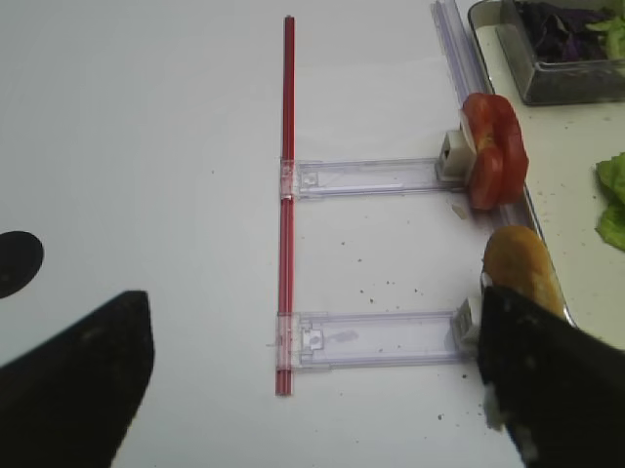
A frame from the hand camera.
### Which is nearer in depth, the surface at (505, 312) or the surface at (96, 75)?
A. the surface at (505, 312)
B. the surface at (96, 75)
A.

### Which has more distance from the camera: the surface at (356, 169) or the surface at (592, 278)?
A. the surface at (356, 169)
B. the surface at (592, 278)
A.

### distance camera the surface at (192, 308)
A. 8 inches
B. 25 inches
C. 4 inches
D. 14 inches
D.

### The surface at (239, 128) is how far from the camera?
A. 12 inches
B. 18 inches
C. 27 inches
B.

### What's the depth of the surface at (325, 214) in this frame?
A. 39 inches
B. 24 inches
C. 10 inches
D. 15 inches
D.

